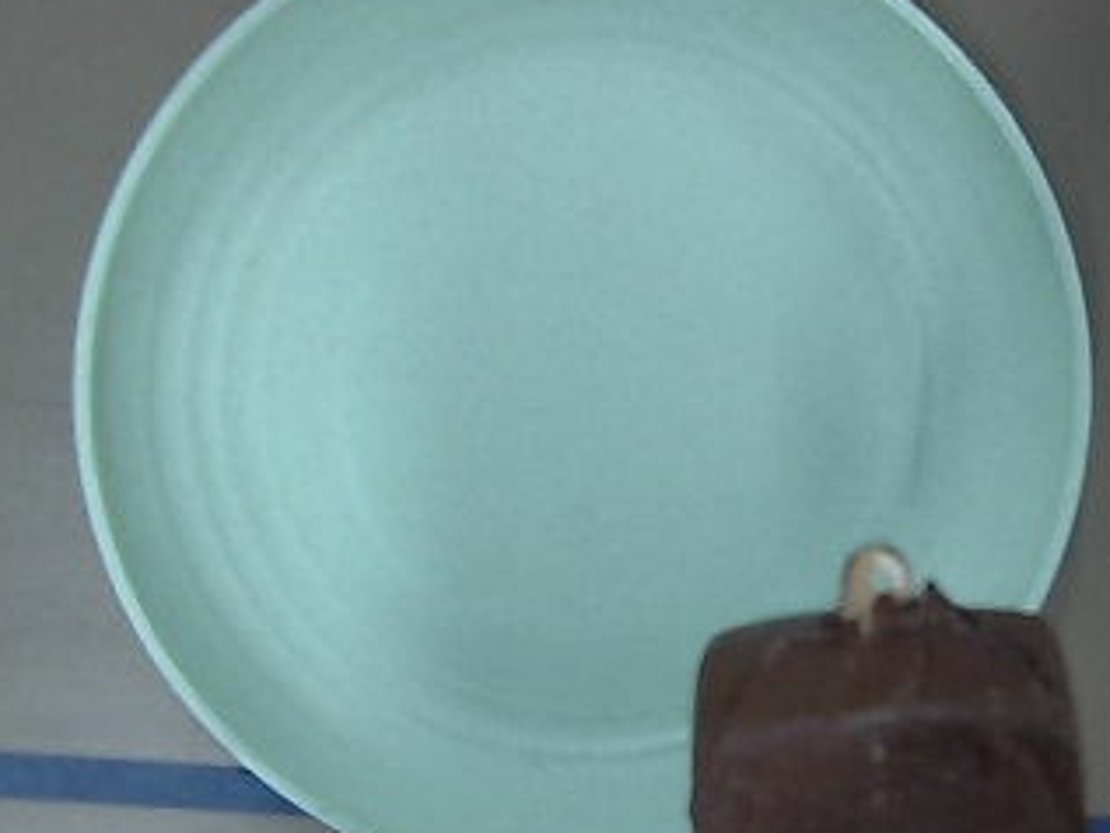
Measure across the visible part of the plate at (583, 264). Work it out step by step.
Physical size ≈ 19.8 cm
Opposite edges: (169, 682), (958, 54)
Size in the image = √((958 − 169)² + (682 − 54)²) = 1008 px
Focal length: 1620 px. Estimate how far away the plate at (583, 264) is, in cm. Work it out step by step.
Distance = focal length × physical size ÷ size in the image = 1620 × 19.8 ÷ 1008 = 31.8 cm
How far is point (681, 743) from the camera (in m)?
0.349
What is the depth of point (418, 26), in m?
0.325
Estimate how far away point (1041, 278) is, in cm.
33.2
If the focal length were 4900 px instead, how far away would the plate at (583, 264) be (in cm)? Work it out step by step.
Distance = focal length × physical size ÷ size in the image = 4900 × 19.8 ÷ 1008 = 96.2 cm
